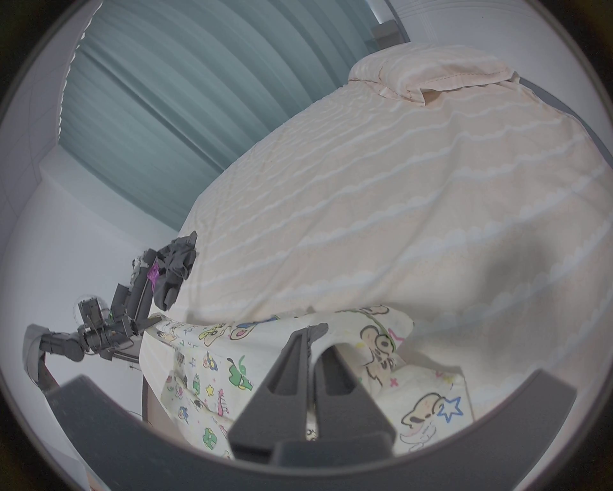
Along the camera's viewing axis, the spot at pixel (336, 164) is 32.3 cm out.
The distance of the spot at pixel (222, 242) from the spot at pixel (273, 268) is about 27.9 cm.
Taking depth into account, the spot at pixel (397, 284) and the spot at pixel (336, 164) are 27.0 cm apart.
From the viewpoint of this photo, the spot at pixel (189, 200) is 178.5 cm away.
